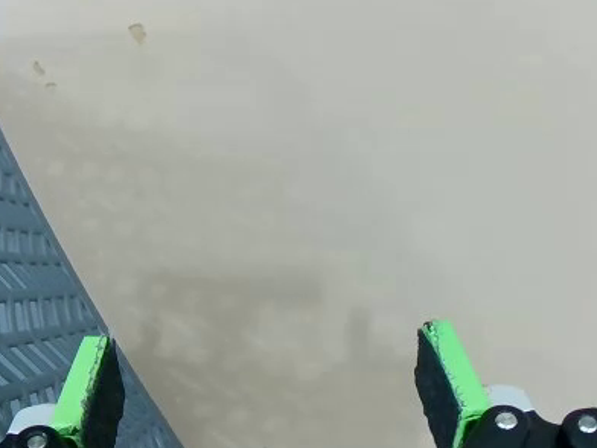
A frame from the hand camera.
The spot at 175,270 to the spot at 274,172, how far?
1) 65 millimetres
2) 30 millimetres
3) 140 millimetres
1
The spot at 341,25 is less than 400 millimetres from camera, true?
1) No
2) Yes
2
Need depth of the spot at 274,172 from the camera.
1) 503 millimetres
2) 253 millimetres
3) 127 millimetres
2
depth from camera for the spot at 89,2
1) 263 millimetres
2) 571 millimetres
1
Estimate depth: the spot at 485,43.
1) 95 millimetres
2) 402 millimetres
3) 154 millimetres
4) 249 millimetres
4
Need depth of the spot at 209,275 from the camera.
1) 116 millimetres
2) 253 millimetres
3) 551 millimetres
2
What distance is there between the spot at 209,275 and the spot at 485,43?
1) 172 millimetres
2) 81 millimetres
1
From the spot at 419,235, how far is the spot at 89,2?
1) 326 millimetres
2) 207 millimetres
2
